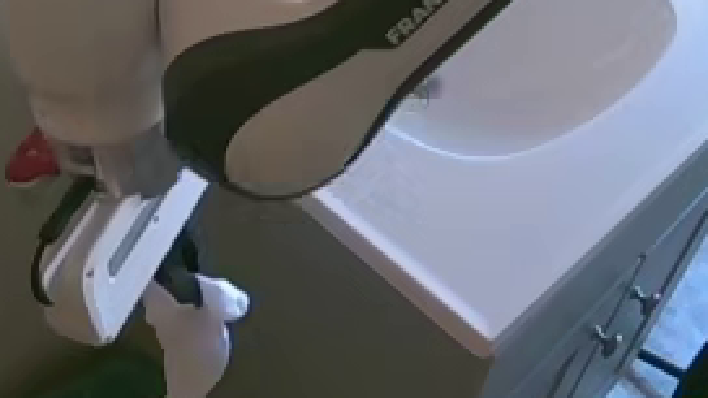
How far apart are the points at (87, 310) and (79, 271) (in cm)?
2.9
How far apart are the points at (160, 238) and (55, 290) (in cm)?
8.3
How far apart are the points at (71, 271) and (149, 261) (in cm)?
7.5
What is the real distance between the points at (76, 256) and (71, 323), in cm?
5.1
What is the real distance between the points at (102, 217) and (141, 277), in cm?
6.4
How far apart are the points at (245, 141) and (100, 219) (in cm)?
16.7
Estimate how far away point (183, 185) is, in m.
0.655
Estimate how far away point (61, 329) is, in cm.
60.8
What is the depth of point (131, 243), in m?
0.614
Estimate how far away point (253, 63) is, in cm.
44.7
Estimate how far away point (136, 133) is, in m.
0.557
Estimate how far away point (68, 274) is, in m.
0.570
